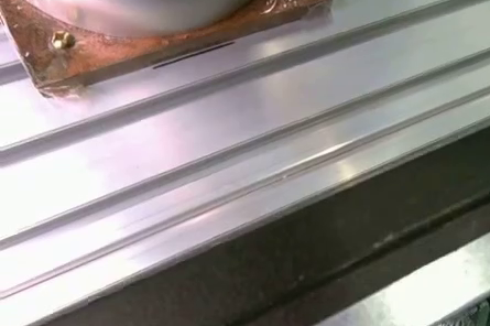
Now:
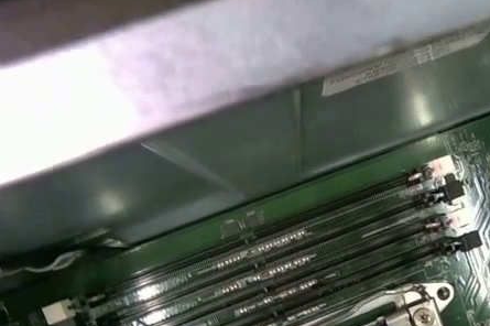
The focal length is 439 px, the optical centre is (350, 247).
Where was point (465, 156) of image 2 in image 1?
hidden
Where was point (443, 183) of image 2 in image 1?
hidden
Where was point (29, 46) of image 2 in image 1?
out of view
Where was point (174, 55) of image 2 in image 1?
out of view
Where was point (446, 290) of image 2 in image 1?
out of view
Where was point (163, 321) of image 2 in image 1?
out of view
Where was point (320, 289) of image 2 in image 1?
out of view
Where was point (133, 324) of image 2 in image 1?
out of view
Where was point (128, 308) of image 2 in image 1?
out of view
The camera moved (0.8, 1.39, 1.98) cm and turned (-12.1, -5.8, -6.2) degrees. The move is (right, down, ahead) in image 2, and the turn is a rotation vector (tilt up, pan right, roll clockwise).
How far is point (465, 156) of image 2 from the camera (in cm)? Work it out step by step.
Same point in image 1: hidden, so can't triangulate
Depth by eye ~ 18.3 cm
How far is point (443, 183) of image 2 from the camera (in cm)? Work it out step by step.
Same point in image 1: hidden, so can't triangulate
Depth by eye ~ 16.9 cm
